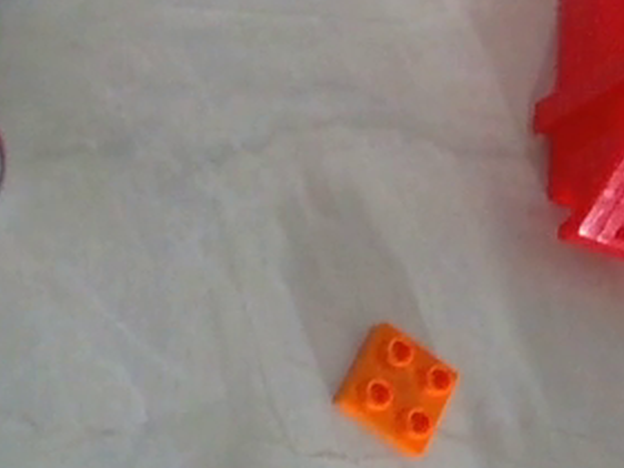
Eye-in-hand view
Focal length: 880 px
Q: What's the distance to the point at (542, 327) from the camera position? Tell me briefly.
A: 33.6 centimeters, roughly.
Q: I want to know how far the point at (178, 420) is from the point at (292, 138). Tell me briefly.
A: 10.6 centimeters
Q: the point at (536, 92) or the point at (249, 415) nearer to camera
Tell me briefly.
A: That would be the point at (249, 415).
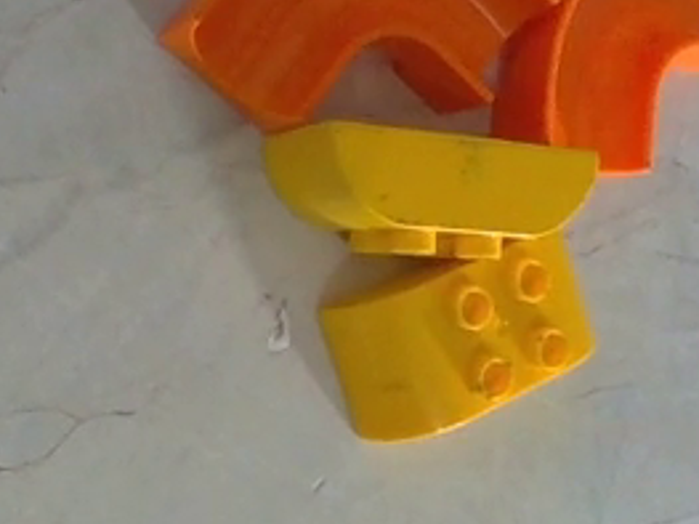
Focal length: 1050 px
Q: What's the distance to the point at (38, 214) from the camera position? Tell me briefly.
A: 20.2 centimeters, roughly.
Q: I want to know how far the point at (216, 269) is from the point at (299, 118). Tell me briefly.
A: 3.6 centimeters
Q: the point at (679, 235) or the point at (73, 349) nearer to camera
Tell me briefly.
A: That would be the point at (73, 349).
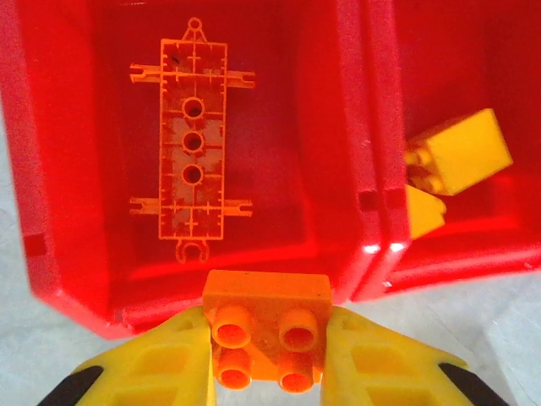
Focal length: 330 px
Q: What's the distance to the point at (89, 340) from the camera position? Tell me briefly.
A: 18.5 centimeters, roughly.
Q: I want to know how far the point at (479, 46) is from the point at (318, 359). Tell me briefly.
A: 20.4 centimeters
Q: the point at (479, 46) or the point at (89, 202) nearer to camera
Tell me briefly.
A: That would be the point at (89, 202).
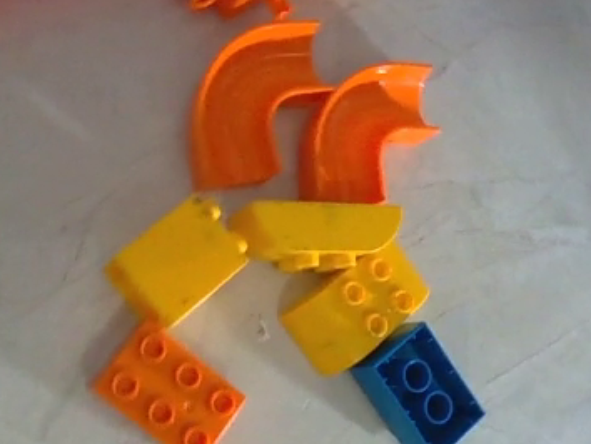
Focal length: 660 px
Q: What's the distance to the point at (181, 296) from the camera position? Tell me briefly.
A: 22.3 centimeters, roughly.
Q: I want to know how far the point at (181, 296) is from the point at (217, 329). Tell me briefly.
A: 4.0 centimeters
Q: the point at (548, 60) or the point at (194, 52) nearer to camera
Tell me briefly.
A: That would be the point at (194, 52).
